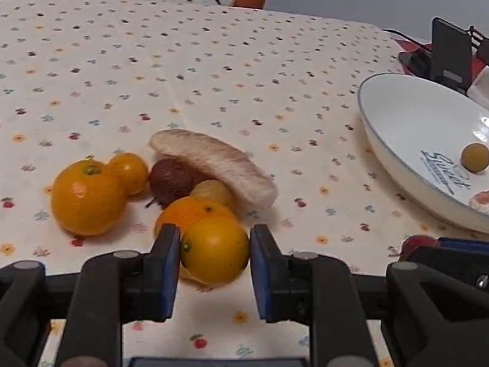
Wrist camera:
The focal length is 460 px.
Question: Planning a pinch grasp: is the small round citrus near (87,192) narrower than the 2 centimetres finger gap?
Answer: no

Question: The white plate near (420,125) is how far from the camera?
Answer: I'd estimate 39.8 centimetres.

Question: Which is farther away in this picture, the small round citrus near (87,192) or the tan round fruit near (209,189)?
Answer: The tan round fruit.

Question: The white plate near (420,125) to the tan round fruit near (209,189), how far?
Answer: Roughly 25.2 centimetres in a straight line.

